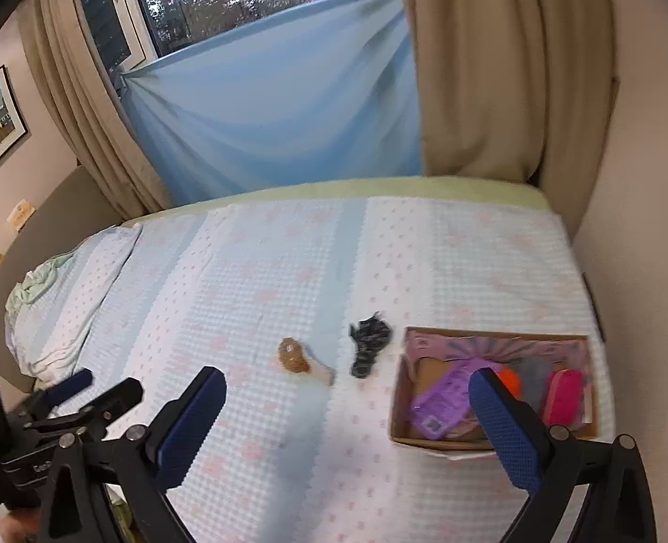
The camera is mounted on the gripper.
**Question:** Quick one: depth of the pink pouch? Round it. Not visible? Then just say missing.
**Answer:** Roughly 27 cm

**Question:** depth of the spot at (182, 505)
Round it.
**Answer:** Roughly 34 cm

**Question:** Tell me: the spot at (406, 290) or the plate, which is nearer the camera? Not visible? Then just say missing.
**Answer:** missing

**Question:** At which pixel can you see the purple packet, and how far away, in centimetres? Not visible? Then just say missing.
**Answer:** (438, 402), 36 cm

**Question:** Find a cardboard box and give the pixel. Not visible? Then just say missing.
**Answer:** (399, 417)

